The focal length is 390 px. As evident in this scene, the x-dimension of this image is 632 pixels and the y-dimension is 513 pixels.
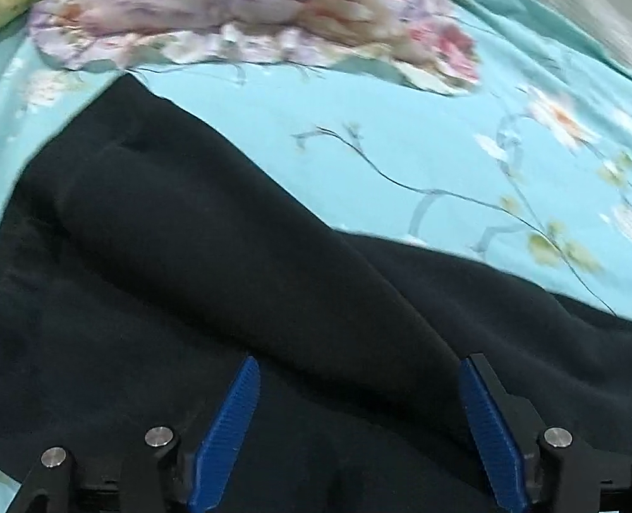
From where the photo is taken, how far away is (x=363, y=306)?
162 millimetres

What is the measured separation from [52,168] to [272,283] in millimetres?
137

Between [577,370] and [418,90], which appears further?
[418,90]

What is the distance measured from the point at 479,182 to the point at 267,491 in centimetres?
27.2

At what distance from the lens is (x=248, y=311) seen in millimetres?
167

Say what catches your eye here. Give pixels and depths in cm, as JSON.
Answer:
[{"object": "dark pants", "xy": [239, 276], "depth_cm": 16.5}, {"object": "teal floral bedsheet", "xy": [493, 137], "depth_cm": 34.0}]

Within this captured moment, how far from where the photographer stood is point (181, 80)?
0.942ft

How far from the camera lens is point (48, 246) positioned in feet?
0.591

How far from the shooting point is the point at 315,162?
0.886 ft

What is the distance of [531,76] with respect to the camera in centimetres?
40.7

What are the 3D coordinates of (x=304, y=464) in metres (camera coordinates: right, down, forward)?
(-0.007, 0.092, 0.157)

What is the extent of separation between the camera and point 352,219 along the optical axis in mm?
251

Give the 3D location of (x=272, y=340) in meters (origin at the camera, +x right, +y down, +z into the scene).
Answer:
(-0.020, 0.037, 0.169)

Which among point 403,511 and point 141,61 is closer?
point 403,511

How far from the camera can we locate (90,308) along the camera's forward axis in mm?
176

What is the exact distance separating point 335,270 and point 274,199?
0.136ft

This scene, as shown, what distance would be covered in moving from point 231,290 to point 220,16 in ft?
0.943
